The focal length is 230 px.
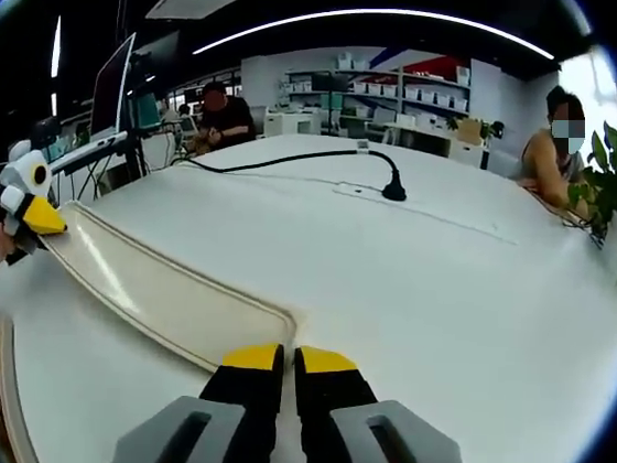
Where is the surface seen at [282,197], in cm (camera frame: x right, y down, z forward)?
(-3.5, -4.6, 31.4)

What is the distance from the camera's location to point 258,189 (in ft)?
1.133

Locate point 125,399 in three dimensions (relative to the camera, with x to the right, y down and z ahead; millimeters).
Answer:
(-102, 95, 73)

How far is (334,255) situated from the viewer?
20.3 centimetres

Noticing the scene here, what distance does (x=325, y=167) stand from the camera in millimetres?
461

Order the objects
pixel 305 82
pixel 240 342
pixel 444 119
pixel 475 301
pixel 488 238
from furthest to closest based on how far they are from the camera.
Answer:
1. pixel 305 82
2. pixel 444 119
3. pixel 488 238
4. pixel 475 301
5. pixel 240 342

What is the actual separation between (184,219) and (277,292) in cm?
17.1

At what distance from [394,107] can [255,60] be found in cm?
341.7

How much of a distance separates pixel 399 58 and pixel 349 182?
15.564ft

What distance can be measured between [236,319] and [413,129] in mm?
2735

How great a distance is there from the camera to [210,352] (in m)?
0.111

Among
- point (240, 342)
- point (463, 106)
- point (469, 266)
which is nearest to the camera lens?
point (240, 342)

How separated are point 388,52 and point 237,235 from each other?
16.461 feet

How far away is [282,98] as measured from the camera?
181.13 inches

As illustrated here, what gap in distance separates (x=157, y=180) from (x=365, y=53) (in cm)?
490.1

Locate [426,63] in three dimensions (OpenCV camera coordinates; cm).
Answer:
(232.3, -320.5, 313.6)

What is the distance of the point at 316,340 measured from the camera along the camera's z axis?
0.129 metres

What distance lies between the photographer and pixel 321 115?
12.144 feet

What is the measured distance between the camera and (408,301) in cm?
15.5

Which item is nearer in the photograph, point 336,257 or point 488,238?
point 336,257

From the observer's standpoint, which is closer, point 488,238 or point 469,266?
point 469,266

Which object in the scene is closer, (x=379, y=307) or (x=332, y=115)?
(x=379, y=307)

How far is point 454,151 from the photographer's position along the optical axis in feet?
6.531
